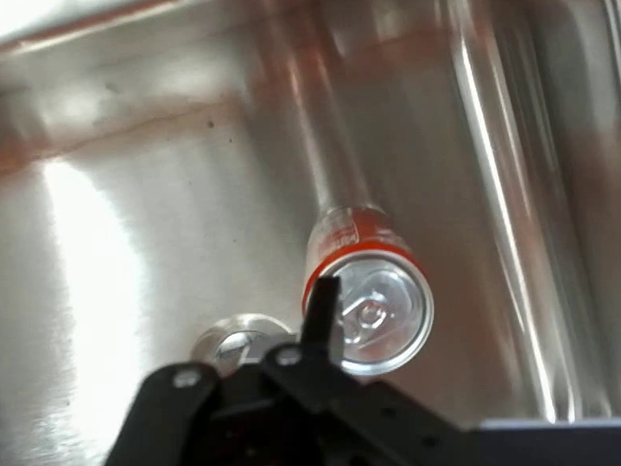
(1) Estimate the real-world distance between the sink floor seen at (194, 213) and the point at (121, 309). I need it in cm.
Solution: 6.3 cm
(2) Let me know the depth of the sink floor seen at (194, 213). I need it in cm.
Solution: 29.5 cm
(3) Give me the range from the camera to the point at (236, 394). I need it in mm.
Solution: 116 mm
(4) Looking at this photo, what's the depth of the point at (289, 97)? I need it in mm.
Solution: 279 mm
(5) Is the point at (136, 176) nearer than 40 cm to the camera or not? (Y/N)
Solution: Y
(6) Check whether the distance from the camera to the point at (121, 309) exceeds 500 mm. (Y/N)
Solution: N
